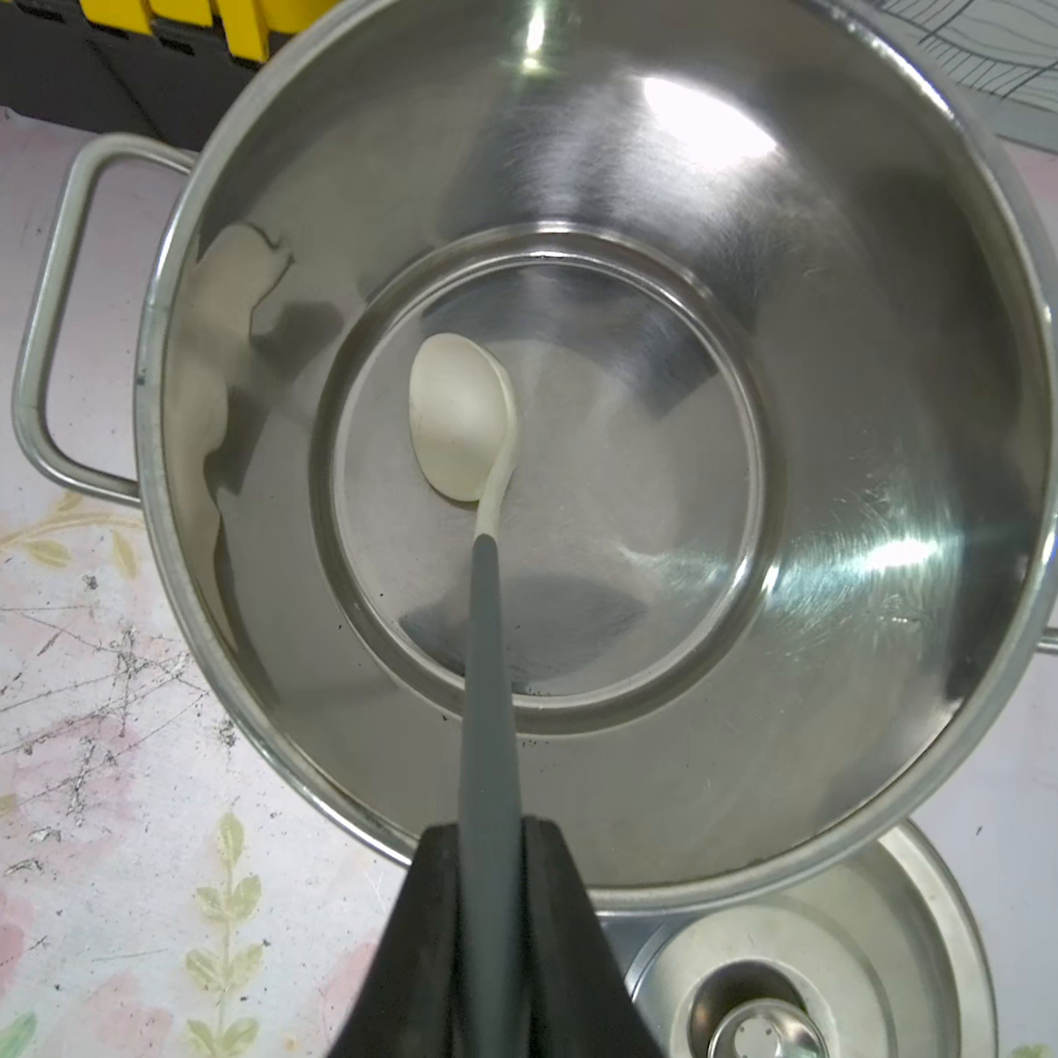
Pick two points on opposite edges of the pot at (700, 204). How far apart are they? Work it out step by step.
Real span ≈ 26.2 cm
Edge pixels: (224, 703), (971, 119)
Apparent span = sqrt((971 - 224)^2 + (703 - 119)^2) = 948 px
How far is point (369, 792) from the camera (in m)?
0.173
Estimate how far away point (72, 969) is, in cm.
31.8
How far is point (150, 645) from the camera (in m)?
0.330
